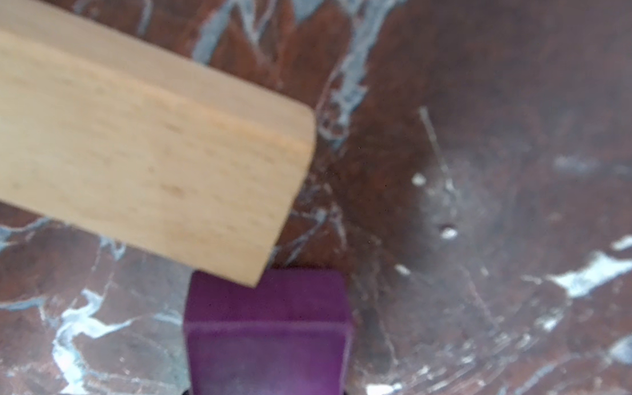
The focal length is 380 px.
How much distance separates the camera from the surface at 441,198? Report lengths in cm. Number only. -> 7.0
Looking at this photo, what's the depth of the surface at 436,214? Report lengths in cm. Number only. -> 7.1
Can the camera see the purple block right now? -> Yes.
